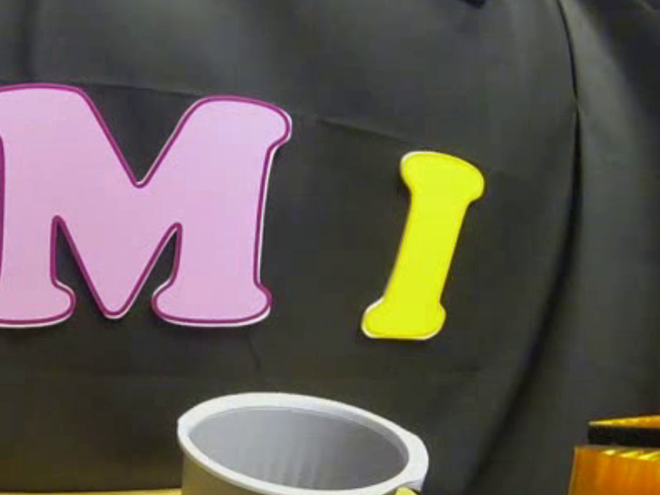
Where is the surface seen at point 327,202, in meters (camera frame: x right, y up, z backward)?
(0.000, 0.042, -0.459)

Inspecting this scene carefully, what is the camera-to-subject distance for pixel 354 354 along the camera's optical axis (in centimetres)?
50.3

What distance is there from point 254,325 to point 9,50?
31.0 centimetres

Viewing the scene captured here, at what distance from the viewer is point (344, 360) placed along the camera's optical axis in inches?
19.63

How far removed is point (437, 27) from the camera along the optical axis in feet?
1.644

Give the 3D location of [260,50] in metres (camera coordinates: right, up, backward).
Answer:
(-0.037, 0.175, -0.402)

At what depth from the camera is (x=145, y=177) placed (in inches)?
14.46

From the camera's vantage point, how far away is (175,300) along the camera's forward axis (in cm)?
39.9

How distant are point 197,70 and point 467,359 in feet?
1.433

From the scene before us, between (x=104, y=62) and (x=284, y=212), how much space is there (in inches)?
7.45

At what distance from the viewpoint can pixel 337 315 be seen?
48.5cm

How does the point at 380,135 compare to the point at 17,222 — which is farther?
the point at 380,135

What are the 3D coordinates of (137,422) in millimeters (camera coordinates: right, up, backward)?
(-161, -172, -414)

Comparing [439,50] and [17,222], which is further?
[439,50]

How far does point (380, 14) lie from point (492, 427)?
0.542 meters

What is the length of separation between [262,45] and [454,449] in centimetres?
54.0

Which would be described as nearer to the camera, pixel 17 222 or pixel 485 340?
pixel 17 222

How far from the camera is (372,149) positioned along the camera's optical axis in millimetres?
472

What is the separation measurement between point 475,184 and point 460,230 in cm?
5.7

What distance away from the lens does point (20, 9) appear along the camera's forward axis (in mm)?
302

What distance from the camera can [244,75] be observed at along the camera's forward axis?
1.304ft
